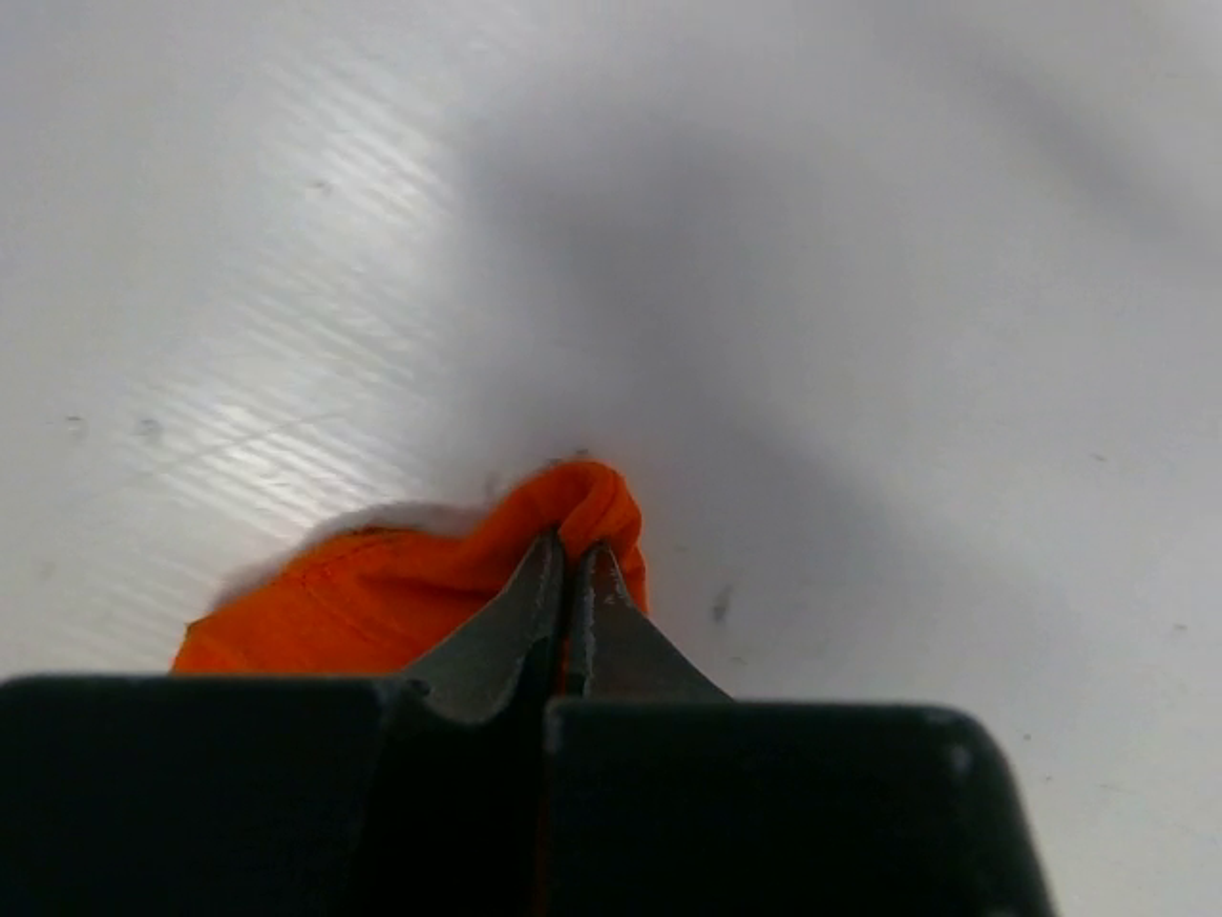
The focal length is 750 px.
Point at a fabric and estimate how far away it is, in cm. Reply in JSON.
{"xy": [371, 597], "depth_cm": 14.5}
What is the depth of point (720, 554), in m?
0.157
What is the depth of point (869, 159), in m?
0.134
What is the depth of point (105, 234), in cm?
12.5
